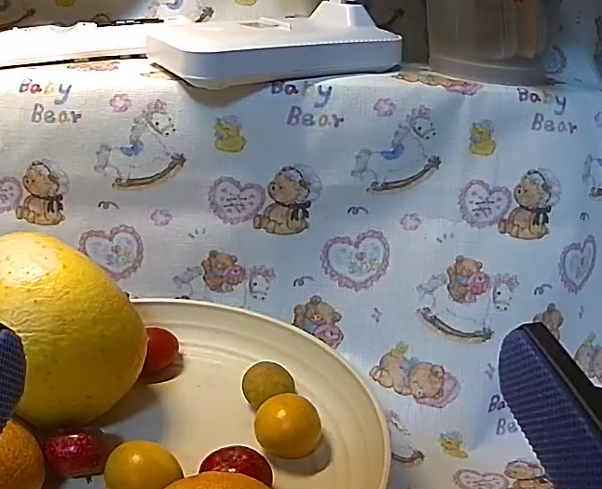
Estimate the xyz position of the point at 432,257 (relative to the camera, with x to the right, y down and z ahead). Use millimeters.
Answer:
(69, 8, 297)

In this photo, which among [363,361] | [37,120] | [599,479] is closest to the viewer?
[599,479]

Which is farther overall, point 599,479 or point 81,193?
point 81,193

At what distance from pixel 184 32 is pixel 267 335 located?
162 millimetres

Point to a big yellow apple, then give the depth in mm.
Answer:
[46,325], 194 mm

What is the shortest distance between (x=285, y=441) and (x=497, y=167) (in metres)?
0.17

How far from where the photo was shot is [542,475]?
25.7 centimetres

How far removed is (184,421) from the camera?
247 millimetres

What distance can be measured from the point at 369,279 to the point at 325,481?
0.387ft

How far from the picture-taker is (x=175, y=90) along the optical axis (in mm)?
266

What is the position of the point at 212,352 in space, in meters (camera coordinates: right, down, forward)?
(-0.045, 0.057, 0.291)

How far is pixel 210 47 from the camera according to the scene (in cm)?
24.8

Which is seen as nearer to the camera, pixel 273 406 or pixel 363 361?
pixel 273 406

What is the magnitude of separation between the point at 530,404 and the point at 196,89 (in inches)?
8.60

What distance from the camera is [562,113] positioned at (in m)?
0.28

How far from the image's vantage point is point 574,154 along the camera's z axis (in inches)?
11.22

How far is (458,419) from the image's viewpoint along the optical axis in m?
0.29

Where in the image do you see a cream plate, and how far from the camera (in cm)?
(358, 474), 22.0 cm

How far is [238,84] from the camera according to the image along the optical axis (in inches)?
10.46
